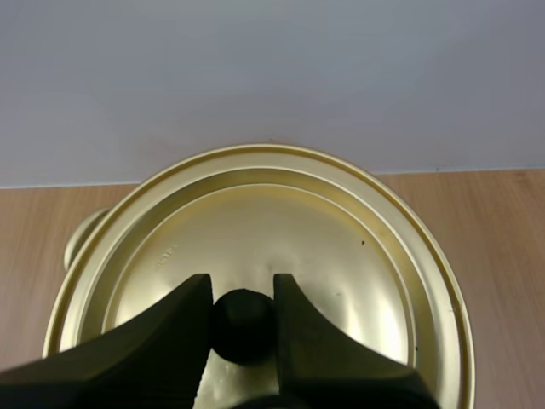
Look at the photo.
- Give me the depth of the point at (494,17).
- 16 centimetres
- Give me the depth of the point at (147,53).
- 17 centimetres
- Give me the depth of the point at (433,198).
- 28 centimetres
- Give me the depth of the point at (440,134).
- 24 centimetres
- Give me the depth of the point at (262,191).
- 16 centimetres
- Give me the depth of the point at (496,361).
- 23 centimetres
